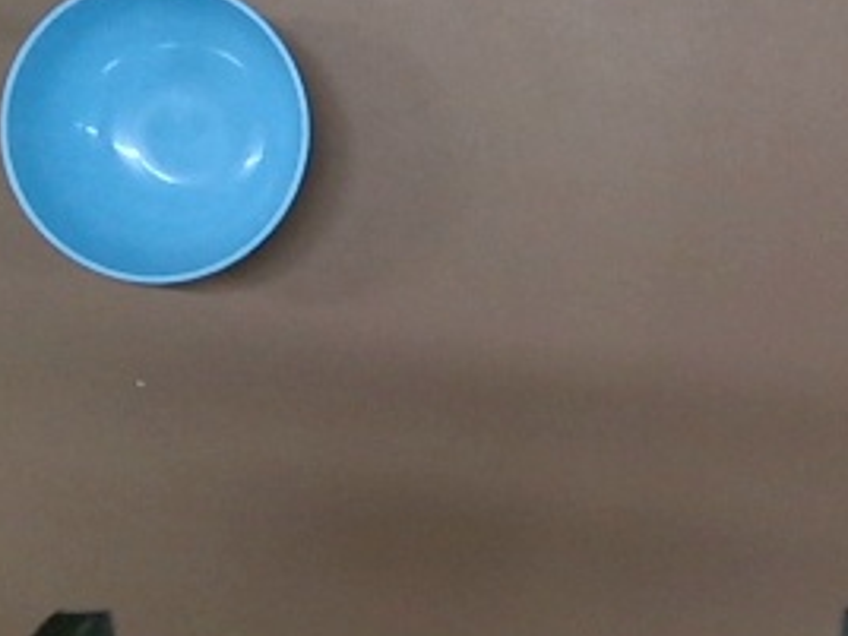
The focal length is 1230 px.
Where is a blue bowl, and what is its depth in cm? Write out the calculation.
Pixel: (153, 96)
Endpoints: (1, 129), (308, 129)
Apparent span = 308 - 1 = 307 px
Real span ≈ 13.4 cm
Depth = focal length × real span / apparent span = 1230 × 13.4 / 307 = 53.7 cm
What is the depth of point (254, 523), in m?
0.588
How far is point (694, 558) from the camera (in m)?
0.591
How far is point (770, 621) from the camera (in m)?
0.592
